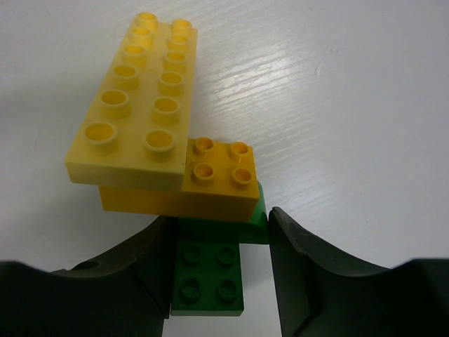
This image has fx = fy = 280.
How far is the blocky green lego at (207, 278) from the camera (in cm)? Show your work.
True span: about 3.2 cm
Endpoints: (207, 243), (207, 315)
Apparent span = 315 - 243 = 72 px
Distance from the camera = focal length * true span / apparent span = 280 * 3.2 / 72 = 12.4 cm
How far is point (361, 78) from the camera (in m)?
0.162
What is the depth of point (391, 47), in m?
0.161
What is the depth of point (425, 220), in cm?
19.4
